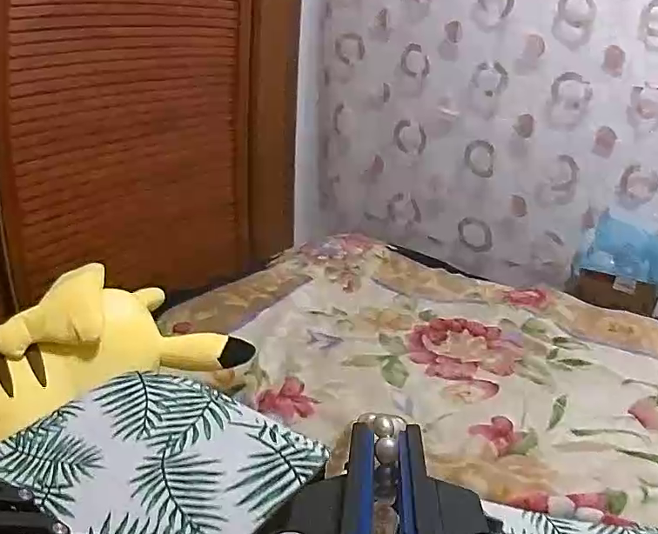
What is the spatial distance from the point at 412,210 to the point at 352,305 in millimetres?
1048

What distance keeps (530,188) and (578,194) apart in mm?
193

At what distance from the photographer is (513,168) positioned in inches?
78.68

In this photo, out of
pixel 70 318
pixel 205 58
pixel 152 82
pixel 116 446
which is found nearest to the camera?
pixel 116 446

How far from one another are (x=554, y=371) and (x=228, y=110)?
1.035 meters

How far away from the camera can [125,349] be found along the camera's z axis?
2.621ft

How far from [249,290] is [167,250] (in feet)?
0.763

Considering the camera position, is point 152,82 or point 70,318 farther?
point 152,82

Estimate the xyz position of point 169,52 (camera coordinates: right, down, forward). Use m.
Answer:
(-0.381, -0.504, 1.152)

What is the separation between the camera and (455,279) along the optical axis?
4.860ft

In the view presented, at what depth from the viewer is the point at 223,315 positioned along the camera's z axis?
1.154 m

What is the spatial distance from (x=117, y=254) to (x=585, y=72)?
1.679m

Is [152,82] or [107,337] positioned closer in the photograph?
[107,337]

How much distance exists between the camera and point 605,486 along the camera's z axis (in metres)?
0.715

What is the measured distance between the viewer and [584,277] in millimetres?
1760

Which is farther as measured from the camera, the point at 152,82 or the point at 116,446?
the point at 152,82

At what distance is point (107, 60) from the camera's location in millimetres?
1014

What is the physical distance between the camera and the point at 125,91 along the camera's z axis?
1.079m

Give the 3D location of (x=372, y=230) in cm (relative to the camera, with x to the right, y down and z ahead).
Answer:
(19.5, -16.5, 244.1)

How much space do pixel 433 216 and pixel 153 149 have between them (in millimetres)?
1356

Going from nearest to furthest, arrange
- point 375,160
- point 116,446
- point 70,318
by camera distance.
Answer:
point 116,446, point 70,318, point 375,160

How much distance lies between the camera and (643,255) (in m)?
1.728

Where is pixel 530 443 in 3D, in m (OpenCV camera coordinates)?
(0.345, 0.302, 0.843)
